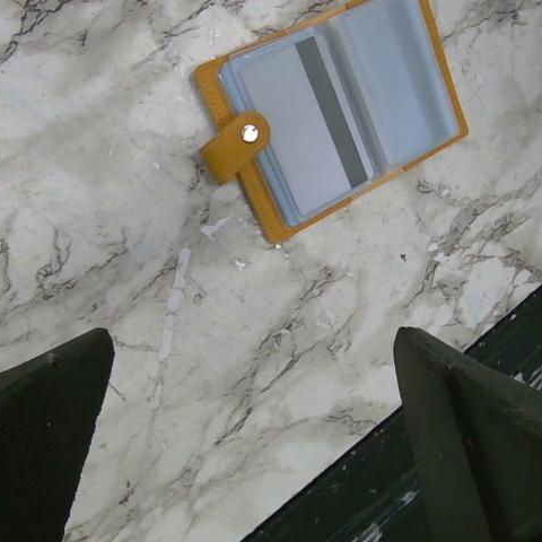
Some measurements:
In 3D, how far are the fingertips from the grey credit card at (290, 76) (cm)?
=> 17.1cm
